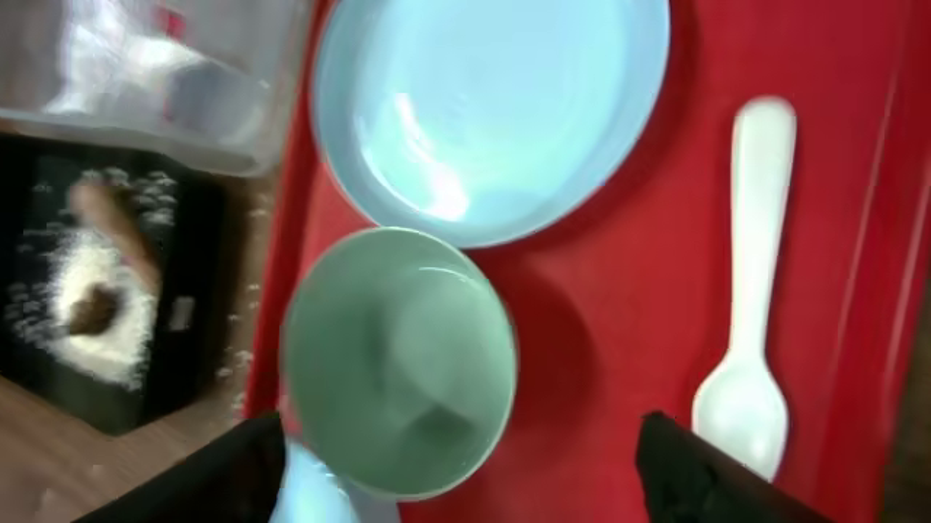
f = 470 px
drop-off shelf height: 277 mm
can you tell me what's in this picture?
a red tray holds a light blue dish, a green cup and a white spoon, with a black container of white stuff and a clear plastic bin off to the left.
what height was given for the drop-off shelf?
the drop-off shelf height is 277 mm.
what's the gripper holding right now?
nothing, it's empty
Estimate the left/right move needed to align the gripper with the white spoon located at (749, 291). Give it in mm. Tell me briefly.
Probably 113 millimeters to the right.
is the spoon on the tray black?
no, it's white
